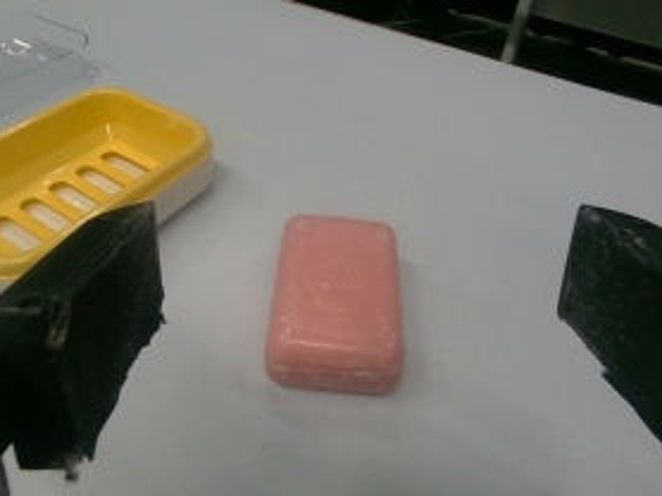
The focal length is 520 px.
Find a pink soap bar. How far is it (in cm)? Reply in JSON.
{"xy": [336, 301], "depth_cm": 20.3}
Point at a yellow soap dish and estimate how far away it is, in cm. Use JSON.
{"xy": [55, 182], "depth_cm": 27.5}
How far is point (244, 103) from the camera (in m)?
0.369
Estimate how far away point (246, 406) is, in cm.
20.1
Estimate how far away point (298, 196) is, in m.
0.295
